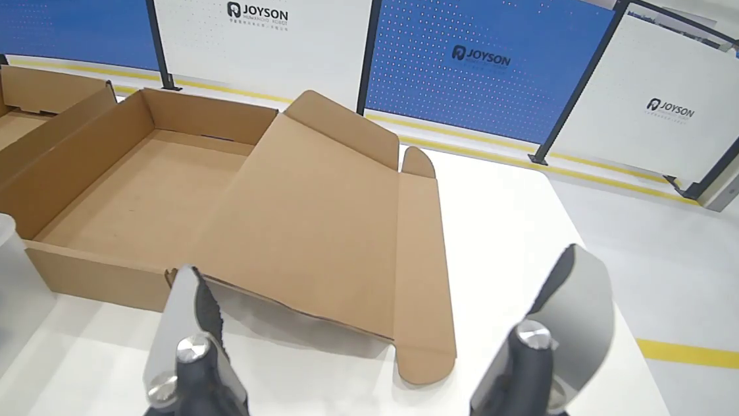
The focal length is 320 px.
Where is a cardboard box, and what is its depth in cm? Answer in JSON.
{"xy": [339, 230], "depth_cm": 36.3}
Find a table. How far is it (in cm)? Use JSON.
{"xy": [76, 375], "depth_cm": 24.3}
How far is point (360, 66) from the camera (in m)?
2.160
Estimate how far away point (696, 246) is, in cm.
192.4
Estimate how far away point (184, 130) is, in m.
0.496
